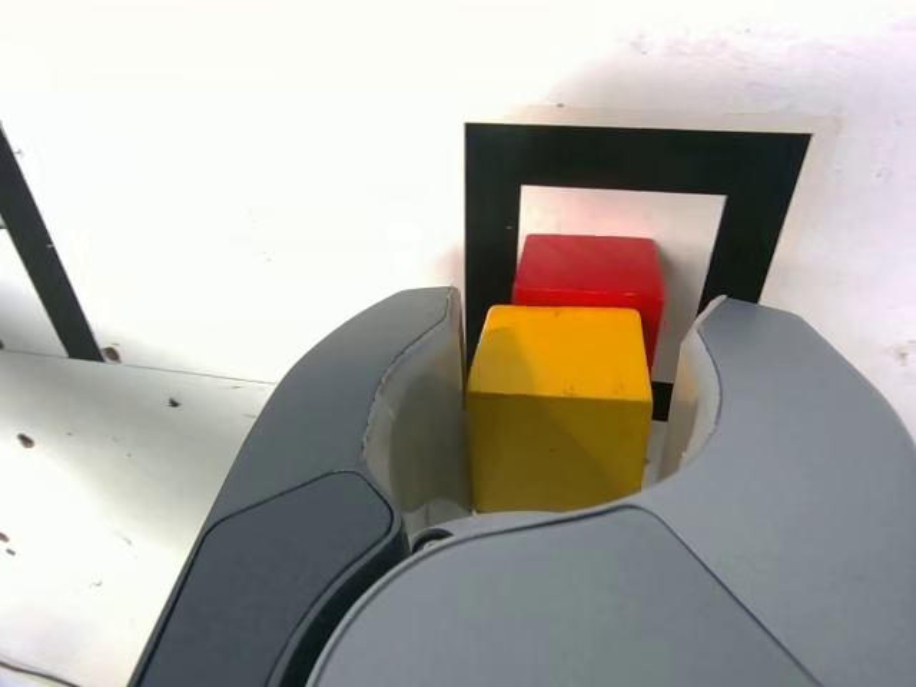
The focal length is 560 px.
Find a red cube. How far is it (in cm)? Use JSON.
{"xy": [564, 271], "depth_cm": 15.7}
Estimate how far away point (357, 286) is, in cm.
20.6
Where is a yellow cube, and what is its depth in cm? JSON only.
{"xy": [558, 387], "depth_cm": 11.8}
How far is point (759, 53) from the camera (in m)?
0.144
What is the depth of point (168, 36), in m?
0.171
